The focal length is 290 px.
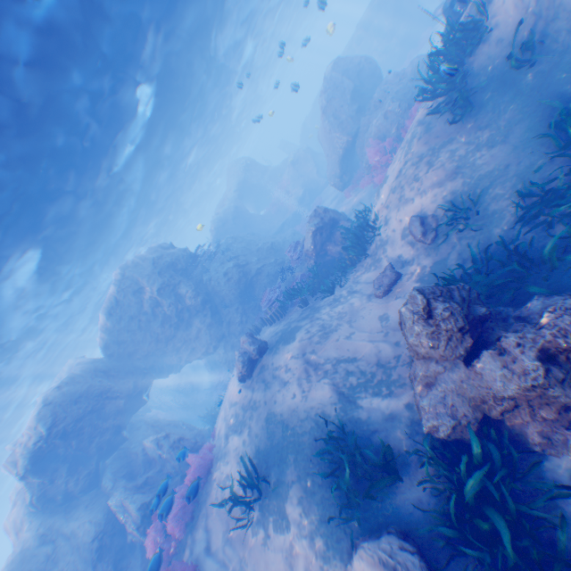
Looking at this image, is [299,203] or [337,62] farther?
[299,203]

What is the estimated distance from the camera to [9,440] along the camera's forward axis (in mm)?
25656

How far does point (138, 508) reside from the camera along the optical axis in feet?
34.2

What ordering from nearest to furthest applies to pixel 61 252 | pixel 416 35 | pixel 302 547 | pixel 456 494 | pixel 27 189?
pixel 456 494 < pixel 302 547 < pixel 27 189 < pixel 61 252 < pixel 416 35

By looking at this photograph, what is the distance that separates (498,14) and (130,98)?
14.2 metres

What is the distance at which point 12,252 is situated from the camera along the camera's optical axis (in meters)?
11.8

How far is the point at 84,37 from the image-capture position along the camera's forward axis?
909 centimetres

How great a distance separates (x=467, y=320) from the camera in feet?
17.1

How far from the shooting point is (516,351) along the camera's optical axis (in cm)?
425

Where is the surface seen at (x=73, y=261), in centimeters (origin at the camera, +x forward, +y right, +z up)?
(1733, -1286, 143)

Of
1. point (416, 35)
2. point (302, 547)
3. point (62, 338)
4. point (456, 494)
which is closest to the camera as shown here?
point (456, 494)

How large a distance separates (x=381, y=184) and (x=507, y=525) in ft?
36.4

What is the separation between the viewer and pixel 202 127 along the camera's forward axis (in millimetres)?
25812

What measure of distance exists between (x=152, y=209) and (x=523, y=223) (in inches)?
1044

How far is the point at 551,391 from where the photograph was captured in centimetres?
405

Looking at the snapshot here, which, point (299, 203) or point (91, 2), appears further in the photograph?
point (299, 203)

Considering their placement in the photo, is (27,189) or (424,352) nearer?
(424,352)

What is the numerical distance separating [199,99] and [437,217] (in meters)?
20.2

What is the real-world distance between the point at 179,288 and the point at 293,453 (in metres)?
11.9

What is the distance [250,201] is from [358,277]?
26.8 meters

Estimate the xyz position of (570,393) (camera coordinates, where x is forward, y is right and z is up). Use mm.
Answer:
(4020, 4013, -1514)

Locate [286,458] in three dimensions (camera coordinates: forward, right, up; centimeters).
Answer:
(774, 4, -468)

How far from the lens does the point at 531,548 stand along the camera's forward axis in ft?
12.5
